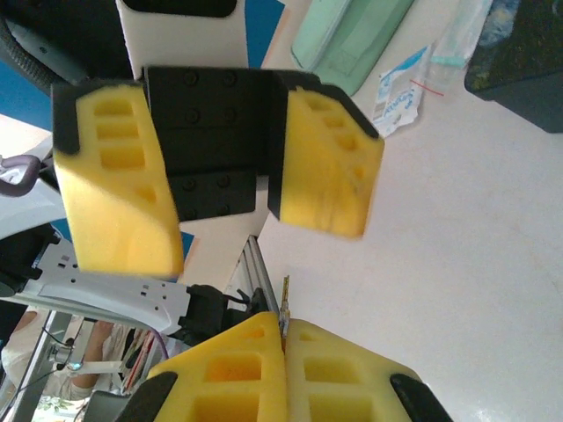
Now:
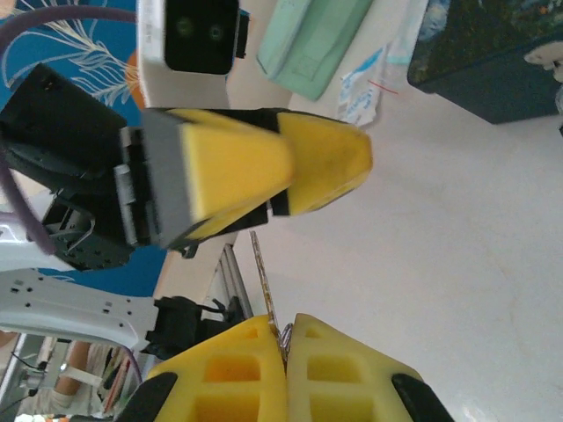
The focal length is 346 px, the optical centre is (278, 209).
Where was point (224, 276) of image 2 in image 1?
[248, 267]
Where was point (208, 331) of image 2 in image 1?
[232, 321]
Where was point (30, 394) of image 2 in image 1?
[58, 368]
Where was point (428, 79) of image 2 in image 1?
[489, 87]
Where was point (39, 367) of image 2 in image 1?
[66, 344]
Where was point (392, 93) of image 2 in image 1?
[437, 94]
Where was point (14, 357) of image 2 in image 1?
[45, 332]
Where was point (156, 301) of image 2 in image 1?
[188, 288]
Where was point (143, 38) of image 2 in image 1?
moved
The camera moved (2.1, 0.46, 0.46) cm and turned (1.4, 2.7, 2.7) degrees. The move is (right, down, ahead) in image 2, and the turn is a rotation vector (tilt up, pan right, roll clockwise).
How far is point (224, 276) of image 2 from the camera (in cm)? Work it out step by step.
Same point in image 1: (248, 267)
Lens distortion: small
With the camera's turn undone = (248, 267) rotated by (-1.4, -2.7, -2.7) degrees = (234, 278)
Parallax in x = 234 − 224 = 10 px
Pixels from centre = 234 − 278 = -44 px
Depth = (focal length × move right − pixels from centre × move ahead) ÷ parallax = (346 × 2.1 − (-44) × 0.46) ÷ 10 = (726.6 − (-20.24)) ÷ 10 = 746.84 ÷ 10 = 74.7 cm
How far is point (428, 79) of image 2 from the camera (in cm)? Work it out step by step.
Same point in image 1: (489, 87)
Lens distortion: small
With the camera's turn undone = (489, 87) rotated by (-1.4, -2.7, -2.7) degrees = (460, 90)
Parallax in x = 460 − 428 = 32 px
Pixels from centre = 460 − 278 = 182 px
Depth = (focal length × move right − pixels from centre × move ahead) ÷ parallax = (346 × 2.1 − 182 × 0.46) ÷ 32 = (726.6 − 83.72) ÷ 32 = 642.88 ÷ 32 = 20.1 cm
